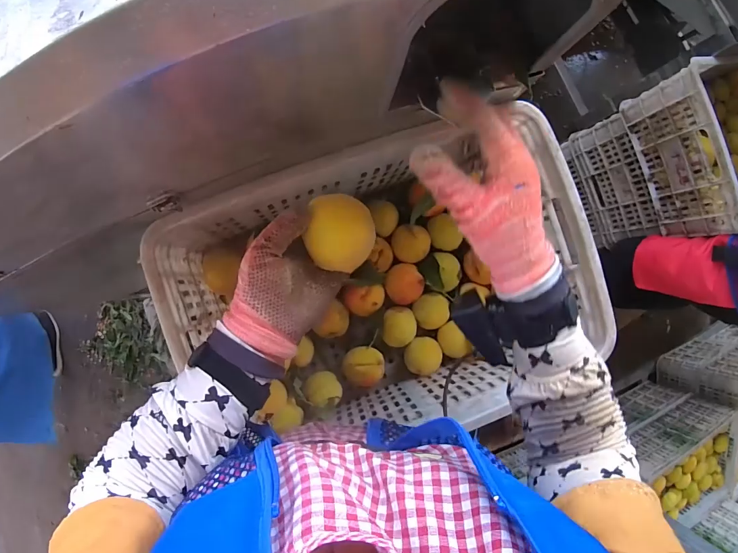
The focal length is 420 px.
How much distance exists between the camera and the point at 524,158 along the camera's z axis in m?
0.273

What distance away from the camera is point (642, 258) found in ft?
2.695

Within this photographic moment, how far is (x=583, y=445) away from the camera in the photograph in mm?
303

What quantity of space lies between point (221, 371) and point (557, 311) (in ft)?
0.880

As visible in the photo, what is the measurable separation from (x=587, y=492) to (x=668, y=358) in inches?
63.35

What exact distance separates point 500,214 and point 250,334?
0.208 metres

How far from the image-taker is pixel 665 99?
25.28 inches

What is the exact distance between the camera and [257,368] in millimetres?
325

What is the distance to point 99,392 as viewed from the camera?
132.2cm

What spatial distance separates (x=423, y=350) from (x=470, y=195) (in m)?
0.431

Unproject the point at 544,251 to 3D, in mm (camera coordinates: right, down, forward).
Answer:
(135, -19, 298)

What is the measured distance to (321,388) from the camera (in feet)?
2.115

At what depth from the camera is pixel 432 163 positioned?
27.5 cm

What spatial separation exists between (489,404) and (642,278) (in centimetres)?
62.4

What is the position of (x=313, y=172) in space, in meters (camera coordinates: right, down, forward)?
(-0.062, -0.118, 0.458)

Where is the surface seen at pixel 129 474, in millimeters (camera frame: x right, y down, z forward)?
(-186, 160, 263)

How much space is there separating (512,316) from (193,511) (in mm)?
268

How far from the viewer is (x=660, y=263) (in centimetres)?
77.3
